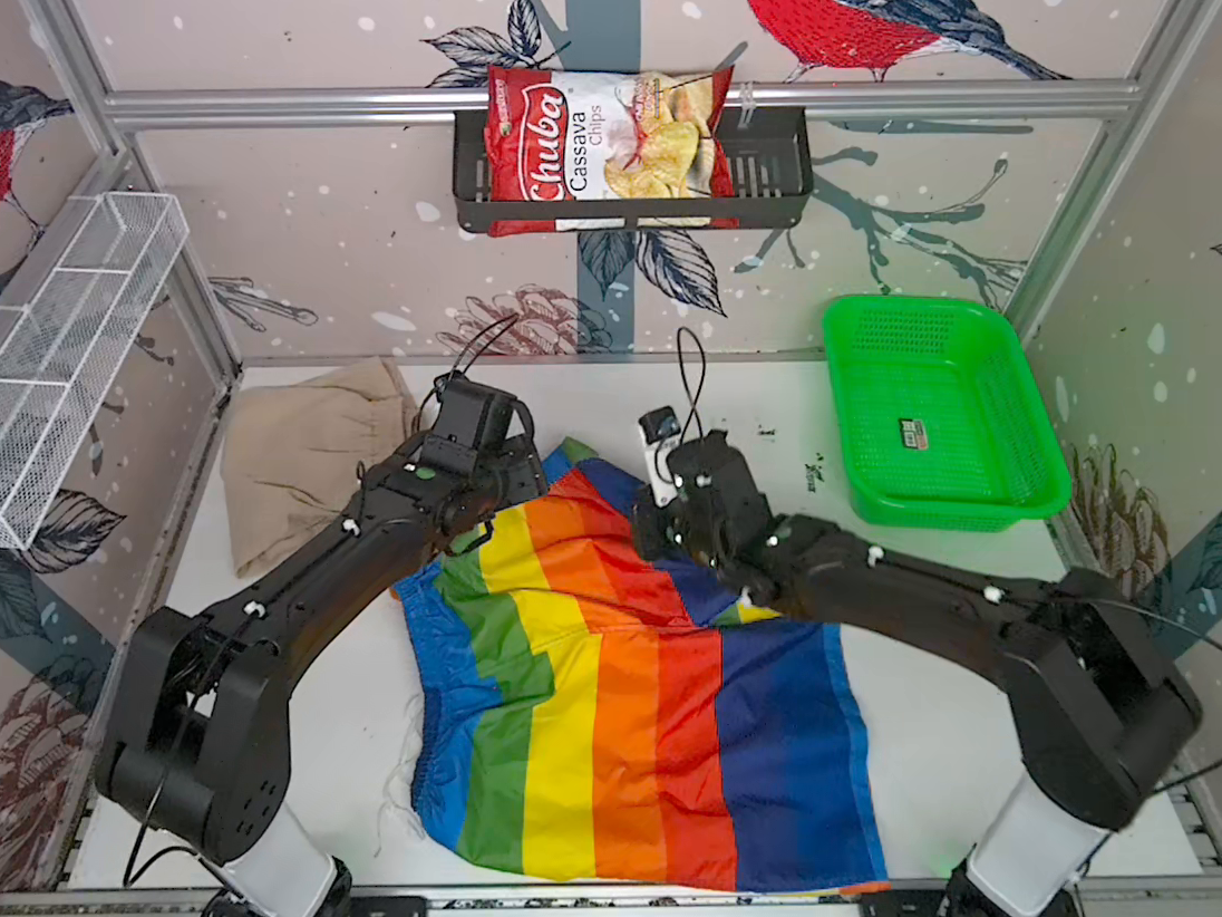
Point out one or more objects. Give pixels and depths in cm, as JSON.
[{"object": "beige drawstring shorts", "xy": [316, 430], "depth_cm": 111.3}]
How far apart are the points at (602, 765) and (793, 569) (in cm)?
34.4
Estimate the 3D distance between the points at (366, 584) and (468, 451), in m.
0.162
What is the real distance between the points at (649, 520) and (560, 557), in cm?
18.9
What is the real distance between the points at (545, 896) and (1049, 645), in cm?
53.8
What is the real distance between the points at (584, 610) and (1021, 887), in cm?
47.1
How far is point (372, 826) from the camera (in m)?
0.808
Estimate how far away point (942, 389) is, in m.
1.216
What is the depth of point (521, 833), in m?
0.785
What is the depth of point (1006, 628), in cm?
49.6
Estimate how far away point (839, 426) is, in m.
1.043
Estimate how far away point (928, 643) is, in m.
0.556
